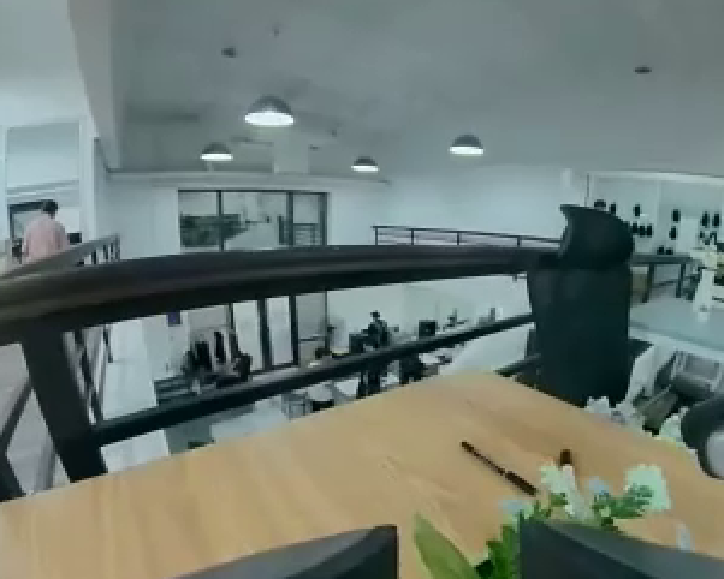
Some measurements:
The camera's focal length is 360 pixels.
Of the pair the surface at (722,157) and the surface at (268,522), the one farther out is the surface at (722,157).
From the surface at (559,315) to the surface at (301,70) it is 570 cm.
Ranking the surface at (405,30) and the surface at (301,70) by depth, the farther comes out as the surface at (301,70).
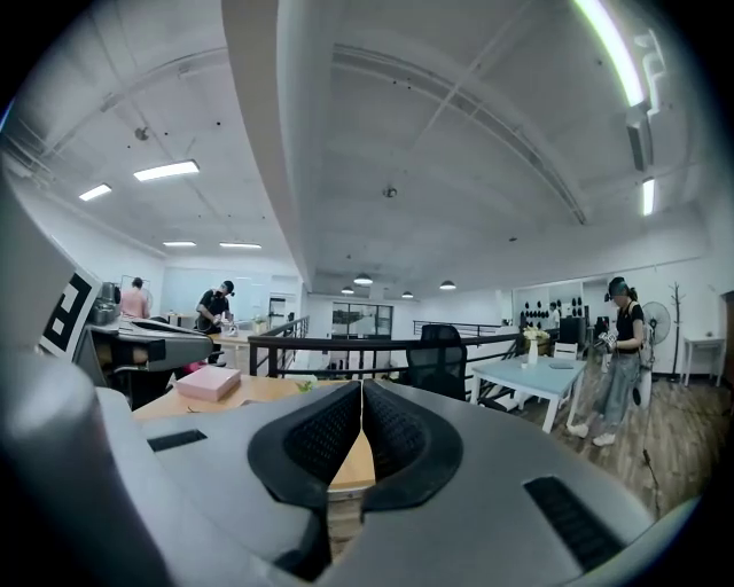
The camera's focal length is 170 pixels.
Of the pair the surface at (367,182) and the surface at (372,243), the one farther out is the surface at (372,243).
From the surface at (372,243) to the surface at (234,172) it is 417 cm.
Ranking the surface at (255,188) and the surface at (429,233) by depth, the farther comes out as the surface at (429,233).
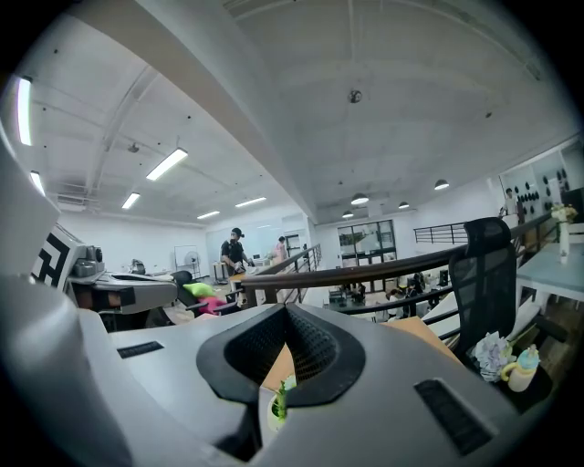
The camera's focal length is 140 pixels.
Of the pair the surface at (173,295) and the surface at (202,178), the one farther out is the surface at (202,178).
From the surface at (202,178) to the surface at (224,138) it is 198 cm.
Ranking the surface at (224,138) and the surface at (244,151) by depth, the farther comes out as the surface at (244,151).
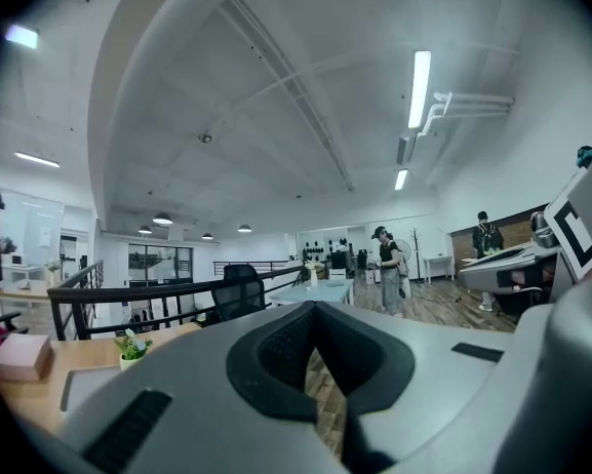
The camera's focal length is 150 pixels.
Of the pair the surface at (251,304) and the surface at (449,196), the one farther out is the surface at (449,196).
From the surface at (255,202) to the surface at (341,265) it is 457 cm.
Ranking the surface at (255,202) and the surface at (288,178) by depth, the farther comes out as the surface at (255,202).
